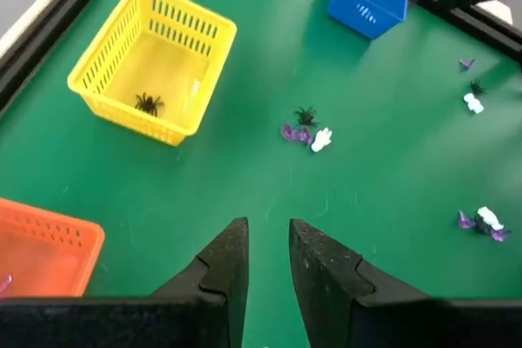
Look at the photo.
From the camera's view, if a tape measure were pulled out from the black spider located at <152, 102> to reach the gripper, which way would it extend, left or right?
Answer: right
To bring the black spider located at <152, 102> and the gripper together by moving only the black spider located at <152, 102>, which way should it go in the camera view: left or right?
Answer: right
